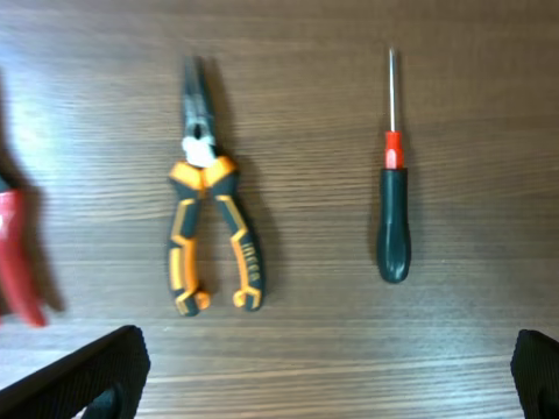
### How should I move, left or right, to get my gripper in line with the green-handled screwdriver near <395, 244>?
Right

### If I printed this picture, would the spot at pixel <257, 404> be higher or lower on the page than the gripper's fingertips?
Lower

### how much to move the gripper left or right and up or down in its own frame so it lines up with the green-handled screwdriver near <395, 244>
Right 4.1 cm, then down 5.2 cm

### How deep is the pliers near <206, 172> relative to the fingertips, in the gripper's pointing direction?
14.8 cm

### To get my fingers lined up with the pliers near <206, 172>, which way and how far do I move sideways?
Left 7.7 cm

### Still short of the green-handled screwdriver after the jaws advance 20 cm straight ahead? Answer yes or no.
No

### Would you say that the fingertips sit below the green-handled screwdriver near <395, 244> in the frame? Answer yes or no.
Yes

